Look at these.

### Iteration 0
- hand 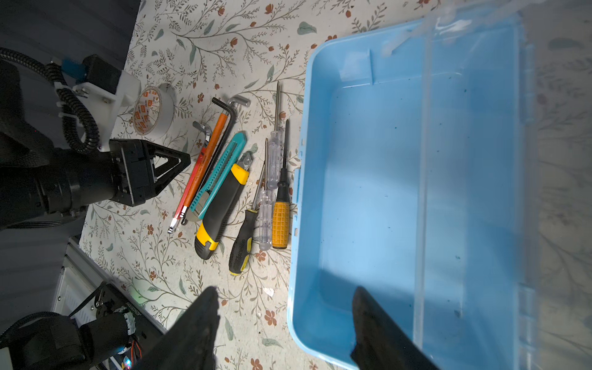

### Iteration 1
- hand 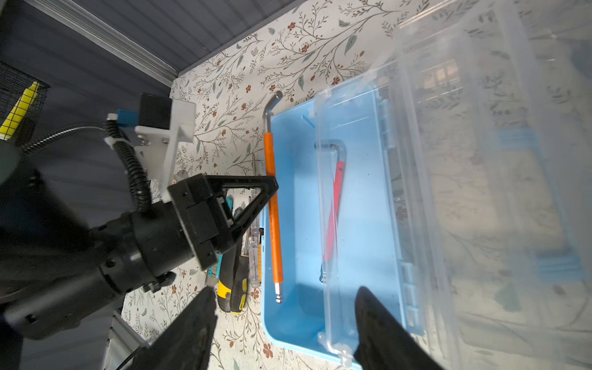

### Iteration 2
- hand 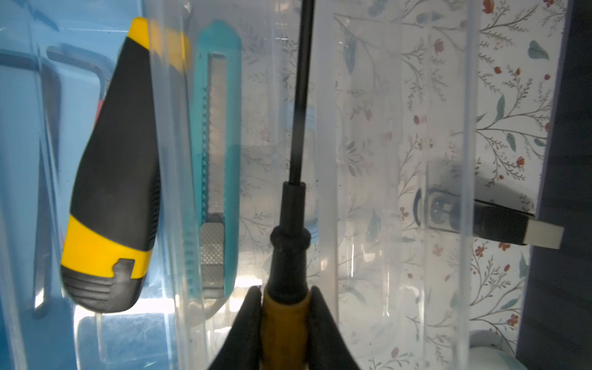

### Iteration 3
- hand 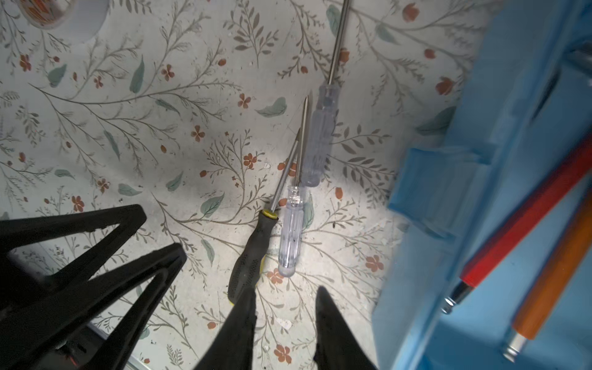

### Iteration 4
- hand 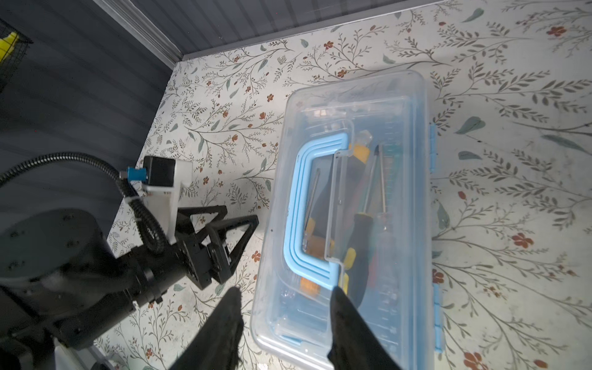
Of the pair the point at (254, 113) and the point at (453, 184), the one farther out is the point at (254, 113).
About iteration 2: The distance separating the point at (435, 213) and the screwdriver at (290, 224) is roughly 22 cm.
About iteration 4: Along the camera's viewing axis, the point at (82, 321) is 18 cm out.
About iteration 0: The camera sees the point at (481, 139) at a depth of 20 cm.
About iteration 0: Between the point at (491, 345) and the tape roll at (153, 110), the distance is 56 cm.
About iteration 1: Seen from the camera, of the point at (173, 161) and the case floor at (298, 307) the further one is the case floor at (298, 307).
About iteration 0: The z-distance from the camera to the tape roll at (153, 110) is 42 cm.
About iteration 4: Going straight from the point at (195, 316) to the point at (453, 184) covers 44 cm.
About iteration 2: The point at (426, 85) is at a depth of 22 cm.
